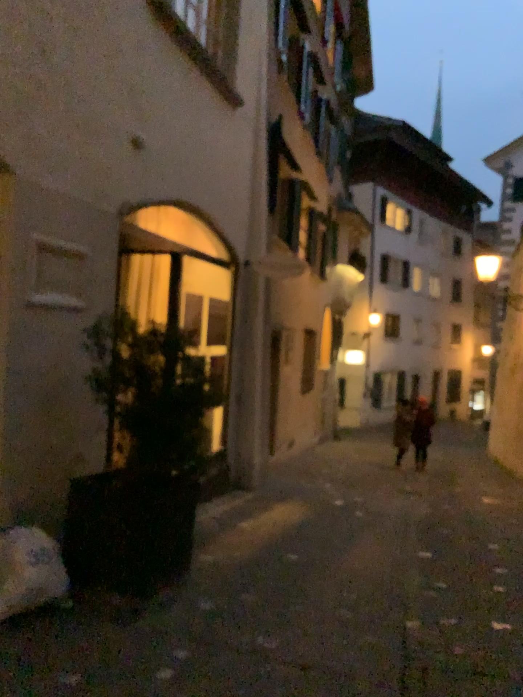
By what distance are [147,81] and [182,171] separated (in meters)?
0.75

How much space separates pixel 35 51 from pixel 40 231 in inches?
37.1

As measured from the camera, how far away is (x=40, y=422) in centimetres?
344

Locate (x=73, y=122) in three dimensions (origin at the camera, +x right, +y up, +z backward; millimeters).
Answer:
(-1116, 1304, -3520)

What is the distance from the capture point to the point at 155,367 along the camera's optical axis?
3553 mm

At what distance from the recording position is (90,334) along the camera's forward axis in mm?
3750

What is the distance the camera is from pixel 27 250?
3.19 metres

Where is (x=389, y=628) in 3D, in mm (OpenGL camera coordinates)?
(720, -1608, -3291)

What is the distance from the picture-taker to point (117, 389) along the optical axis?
141 inches

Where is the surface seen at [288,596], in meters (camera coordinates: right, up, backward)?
(0.17, -1.55, -3.58)

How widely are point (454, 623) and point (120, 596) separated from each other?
75.8 inches

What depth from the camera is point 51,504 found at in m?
3.65

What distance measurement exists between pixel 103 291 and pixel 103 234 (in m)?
0.38

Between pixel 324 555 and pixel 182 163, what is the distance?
3305mm

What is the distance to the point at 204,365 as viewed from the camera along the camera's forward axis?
12.8ft

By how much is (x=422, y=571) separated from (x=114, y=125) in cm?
384

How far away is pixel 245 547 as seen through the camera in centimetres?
443

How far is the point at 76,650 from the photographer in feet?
8.81
